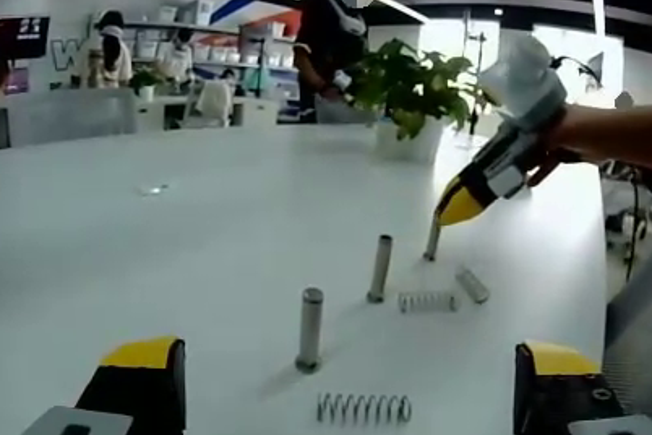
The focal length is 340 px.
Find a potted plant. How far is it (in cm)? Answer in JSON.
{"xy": [414, 88], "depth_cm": 83.5}
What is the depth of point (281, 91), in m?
4.498
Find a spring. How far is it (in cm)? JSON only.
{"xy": [338, 408], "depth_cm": 16.7}
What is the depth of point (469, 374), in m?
0.201
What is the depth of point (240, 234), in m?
0.373
